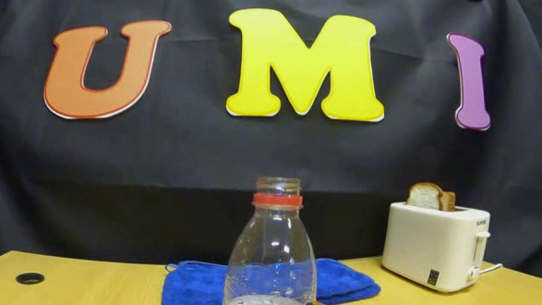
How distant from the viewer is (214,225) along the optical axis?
1.726 ft

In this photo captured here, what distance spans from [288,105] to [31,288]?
591mm

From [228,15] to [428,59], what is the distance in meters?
0.492

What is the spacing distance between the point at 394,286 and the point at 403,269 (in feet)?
0.196

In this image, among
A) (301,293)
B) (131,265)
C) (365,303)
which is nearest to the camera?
(301,293)

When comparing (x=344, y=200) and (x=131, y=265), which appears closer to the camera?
(x=131, y=265)

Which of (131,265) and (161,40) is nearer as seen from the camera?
(131,265)

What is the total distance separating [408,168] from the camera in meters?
0.599

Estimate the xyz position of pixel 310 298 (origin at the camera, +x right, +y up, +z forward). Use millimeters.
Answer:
(25, -94, 147)

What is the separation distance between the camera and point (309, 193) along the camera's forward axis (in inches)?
22.04

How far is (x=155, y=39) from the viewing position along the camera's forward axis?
0.571 m

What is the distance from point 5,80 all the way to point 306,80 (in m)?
0.689

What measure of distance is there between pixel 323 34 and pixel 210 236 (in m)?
0.545

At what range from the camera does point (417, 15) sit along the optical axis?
63.6cm

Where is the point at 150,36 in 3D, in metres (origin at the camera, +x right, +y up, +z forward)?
(-0.260, 0.304, 0.571)

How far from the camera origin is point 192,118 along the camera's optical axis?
546 millimetres

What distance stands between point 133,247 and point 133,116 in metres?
0.292

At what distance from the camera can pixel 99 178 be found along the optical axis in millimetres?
486

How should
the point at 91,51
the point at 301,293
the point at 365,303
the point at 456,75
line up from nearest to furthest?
the point at 301,293 → the point at 365,303 → the point at 91,51 → the point at 456,75

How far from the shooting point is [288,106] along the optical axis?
1.897 feet

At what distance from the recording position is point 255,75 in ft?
1.893

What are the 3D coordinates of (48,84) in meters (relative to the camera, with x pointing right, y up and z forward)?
(-0.474, 0.189, 0.489)

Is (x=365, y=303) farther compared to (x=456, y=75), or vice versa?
(x=456, y=75)
